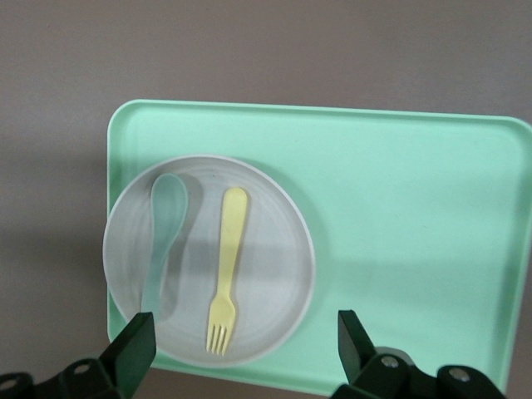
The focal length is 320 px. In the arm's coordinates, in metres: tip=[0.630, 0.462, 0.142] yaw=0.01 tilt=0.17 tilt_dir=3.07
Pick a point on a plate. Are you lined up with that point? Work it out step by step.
Plate: at (274, 272)
Where the gripper would land: (280, 249)
Gap right in the image ≈ -0.006 m
Gap up in the image ≈ -0.023 m
Image right, in the arm's axes = (cos(yaw), sin(yaw)) = (cos(0.01), sin(0.01)) = (1.000, 0.010)
Image up, in the arm's axes = (-sin(yaw), cos(yaw)) = (-0.010, 1.000)
Move = gap right × image right + gap up × image up = -0.006 × (1.000, 0.010) + (-0.023) × (-0.010, 1.000) = (-0.006, -0.023) m
New position = tip + move = (0.630, 0.462) + (-0.006, -0.023) = (0.624, 0.439) m
Distance to move = √((-0.006)² + (-0.023)²) = 0.024 m
Lined up (within 0.02 m)? 0.024 ≥ 0.02, so no
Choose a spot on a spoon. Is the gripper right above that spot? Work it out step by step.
Spoon: at (169, 189)
Where the gripper would land: (280, 249)
Gap right in the image ≈ -0.098 m
Gap up in the image ≈ 0.058 m
Image right, in the arm's axes = (cos(yaw), sin(yaw)) = (cos(0.01), sin(0.01)) = (1.000, 0.010)
Image up, in the arm's axes = (-sin(yaw), cos(yaw)) = (-0.010, 1.000)
Move = gap right × image right + gap up × image up = -0.098 × (1.000, 0.010) + 0.058 × (-0.010, 1.000) = (-0.099, 0.057) m
New position = tip + move = (0.630, 0.462) + (-0.099, 0.057) = (0.531, 0.519) m
Distance to move = √((-0.099)² + 0.057²) = 0.114 m
Lined up (within 0.02 m)? 0.114 ≥ 0.02, so no
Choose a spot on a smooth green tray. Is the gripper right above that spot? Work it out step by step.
Smooth green tray: at (412, 199)
Where the gripper would land: (280, 249)
Gap right in the image ≈ 0.116 m
Gap up in the image ≈ 0.046 m
Image right, in the arm's axes = (cos(yaw), sin(yaw)) = (cos(0.01), sin(0.01)) = (1.000, 0.010)
Image up, in the arm's axes = (-sin(yaw), cos(yaw)) = (-0.010, 1.000)
Move = gap right × image right + gap up × image up = 0.116 × (1.000, 0.010) + 0.046 × (-0.010, 1.000) = (0.116, 0.047) m
New position = tip + move = (0.630, 0.462) + (0.116, 0.047) = (0.746, 0.509) m
Distance to move = √(0.116² + 0.047²) = 0.125 m
Lined up (within 0.02 m)? 0.125 ≥ 0.02, so no
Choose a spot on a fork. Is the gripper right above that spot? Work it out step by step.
Fork: at (222, 312)
Where the gripper would land: (280, 249)
Gap right in the image ≈ -0.057 m
Gap up in the image ≈ -0.063 m
Image right, in the arm's axes = (cos(yaw), sin(yaw)) = (cos(0.01), sin(0.01)) = (1.000, 0.010)
Image up, in the arm's axes = (-sin(yaw), cos(yaw)) = (-0.010, 1.000)
Move = gap right × image right + gap up × image up = -0.057 × (1.000, 0.010) + (-0.063) × (-0.010, 1.000) = (-0.056, -0.064) m
New position = tip + move = (0.630, 0.462) + (-0.056, -0.064) = (0.574, 0.398) m
Distance to move = √((-0.056)² + (-0.064)²) = 0.085 m
Lined up (within 0.02 m)? 0.085 ≥ 0.02, so no
